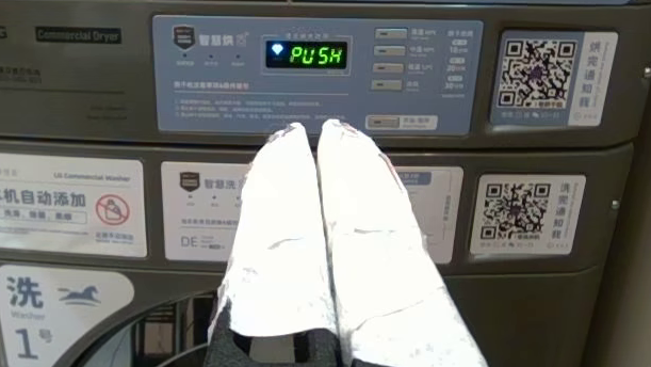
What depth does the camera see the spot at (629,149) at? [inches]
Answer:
27.2 inches, roughly.
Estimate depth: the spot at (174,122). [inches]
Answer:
It's 24.3 inches away.
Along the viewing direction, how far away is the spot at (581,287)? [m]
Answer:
Its depth is about 0.744 meters.
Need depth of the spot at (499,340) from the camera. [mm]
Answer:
Depth: 760 millimeters.
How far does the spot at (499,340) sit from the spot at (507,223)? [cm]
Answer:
Best guess: 14.4 centimeters.
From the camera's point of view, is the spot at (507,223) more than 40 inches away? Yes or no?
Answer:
No
